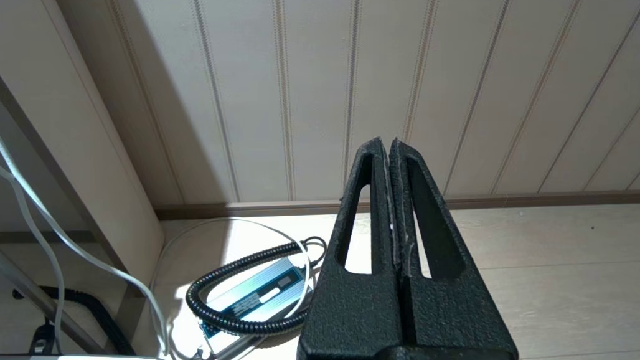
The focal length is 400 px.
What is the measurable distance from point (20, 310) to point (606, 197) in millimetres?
964

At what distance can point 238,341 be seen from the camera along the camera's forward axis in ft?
1.745

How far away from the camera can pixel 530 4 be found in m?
0.444

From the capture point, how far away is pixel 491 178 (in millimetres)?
658

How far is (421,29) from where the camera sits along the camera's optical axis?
0.473 metres

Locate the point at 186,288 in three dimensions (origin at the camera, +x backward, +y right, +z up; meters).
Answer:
(-0.628, -0.201, -0.163)

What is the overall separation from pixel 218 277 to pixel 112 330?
15.1cm

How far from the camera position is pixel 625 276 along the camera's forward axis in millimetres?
582

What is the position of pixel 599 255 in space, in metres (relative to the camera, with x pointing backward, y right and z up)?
(-0.607, 0.447, -0.120)

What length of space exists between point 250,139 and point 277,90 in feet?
0.335

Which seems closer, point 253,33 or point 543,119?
point 253,33

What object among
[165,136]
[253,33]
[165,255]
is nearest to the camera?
[253,33]

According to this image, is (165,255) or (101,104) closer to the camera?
(101,104)

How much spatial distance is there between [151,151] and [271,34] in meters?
0.275

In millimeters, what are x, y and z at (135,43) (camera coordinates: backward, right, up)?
(-496, -222, 165)

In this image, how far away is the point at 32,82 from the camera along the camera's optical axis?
395mm

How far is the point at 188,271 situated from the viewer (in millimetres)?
649

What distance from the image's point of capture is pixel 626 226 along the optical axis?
642 mm

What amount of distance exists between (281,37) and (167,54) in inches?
5.67

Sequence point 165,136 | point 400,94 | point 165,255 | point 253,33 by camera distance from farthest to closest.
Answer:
point 165,255 > point 165,136 > point 400,94 > point 253,33

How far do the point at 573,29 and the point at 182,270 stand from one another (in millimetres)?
648

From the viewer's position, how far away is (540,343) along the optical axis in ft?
1.710
